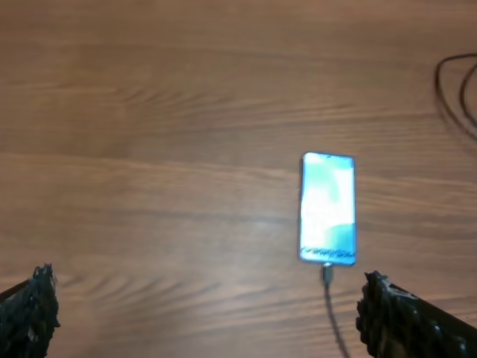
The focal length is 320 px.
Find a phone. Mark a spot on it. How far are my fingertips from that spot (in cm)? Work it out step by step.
Where the fingertips would meet: pixel (209, 293), depth ~ 9.5 cm
Phone: pixel (328, 210), depth ~ 45.1 cm
Ahead = object depth - fingertip depth = 45.1 - 9.5 = 35.6 cm
Right of the fingertips ~ 16.3 cm
Down from the fingertips ~ 0.9 cm
Straight-line distance = sqrt(ahead**2 + right**2 + down**2) = sqrt(35.6**2 + 16.3**2 + 0.9**2) = 39.2 cm
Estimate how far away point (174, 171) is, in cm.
46.6
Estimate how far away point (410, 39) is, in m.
0.572
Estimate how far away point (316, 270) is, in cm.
42.9
